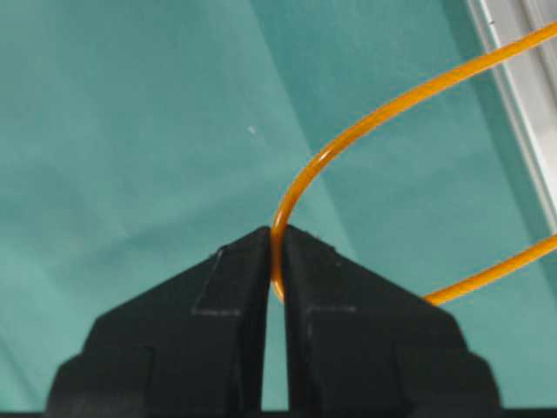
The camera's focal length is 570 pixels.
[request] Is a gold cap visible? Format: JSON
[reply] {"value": false}
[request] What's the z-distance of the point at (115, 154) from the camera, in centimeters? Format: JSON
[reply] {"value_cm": 29.4}
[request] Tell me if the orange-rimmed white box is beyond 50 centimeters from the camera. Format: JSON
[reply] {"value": null}
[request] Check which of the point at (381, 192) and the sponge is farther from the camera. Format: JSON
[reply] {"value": null}
